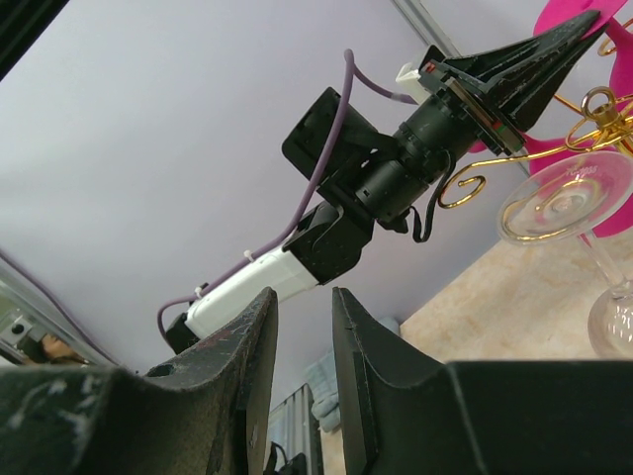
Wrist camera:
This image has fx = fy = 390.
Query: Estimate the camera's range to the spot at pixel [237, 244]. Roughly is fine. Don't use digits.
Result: Eighty-six centimetres.
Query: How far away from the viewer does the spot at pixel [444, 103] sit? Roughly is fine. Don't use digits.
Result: Thirty centimetres.
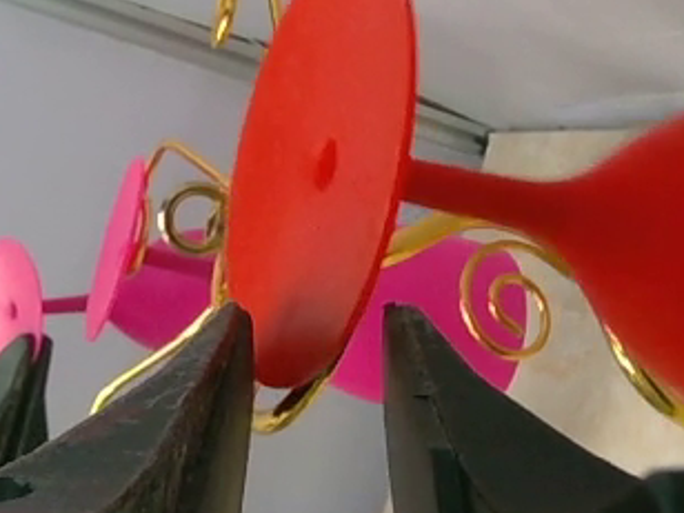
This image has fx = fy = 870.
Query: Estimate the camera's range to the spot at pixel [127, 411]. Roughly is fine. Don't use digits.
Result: Ten centimetres.
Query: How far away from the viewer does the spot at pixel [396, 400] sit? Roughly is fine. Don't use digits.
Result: Eleven centimetres.
